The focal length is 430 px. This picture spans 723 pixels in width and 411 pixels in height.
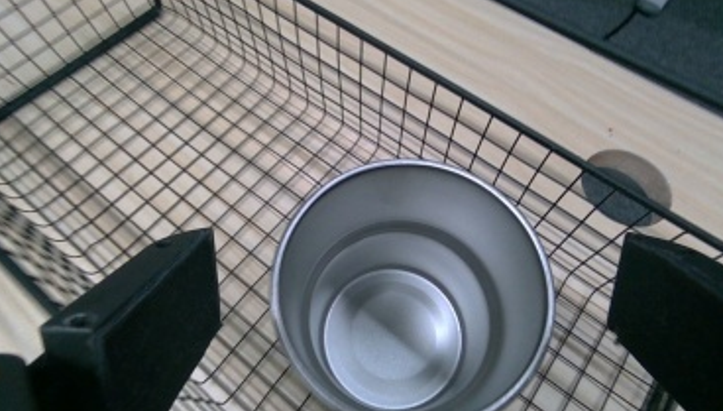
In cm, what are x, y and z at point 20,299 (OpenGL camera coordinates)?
(-16.0, -4.4, -20.1)

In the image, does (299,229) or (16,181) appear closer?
(299,229)

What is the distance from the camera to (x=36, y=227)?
8.39 inches

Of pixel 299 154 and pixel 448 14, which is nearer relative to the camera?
pixel 299 154

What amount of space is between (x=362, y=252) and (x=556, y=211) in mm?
120

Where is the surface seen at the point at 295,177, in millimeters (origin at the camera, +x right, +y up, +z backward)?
(-35, 15, -231)

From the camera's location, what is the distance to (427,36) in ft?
0.93

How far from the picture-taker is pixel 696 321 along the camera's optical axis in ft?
0.22

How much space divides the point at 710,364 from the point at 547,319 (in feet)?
0.16

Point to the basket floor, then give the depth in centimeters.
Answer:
[199, 126], 24.7 centimeters

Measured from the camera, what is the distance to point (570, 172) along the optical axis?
0.23 metres

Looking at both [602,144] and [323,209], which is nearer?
[323,209]

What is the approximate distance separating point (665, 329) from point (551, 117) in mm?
202

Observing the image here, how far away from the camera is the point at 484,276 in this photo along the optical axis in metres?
0.15

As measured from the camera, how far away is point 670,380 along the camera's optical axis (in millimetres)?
73

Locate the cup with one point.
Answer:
(413, 293)

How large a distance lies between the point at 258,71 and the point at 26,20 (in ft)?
0.49

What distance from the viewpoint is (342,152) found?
23.9 centimetres

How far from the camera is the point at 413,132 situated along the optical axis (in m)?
0.24
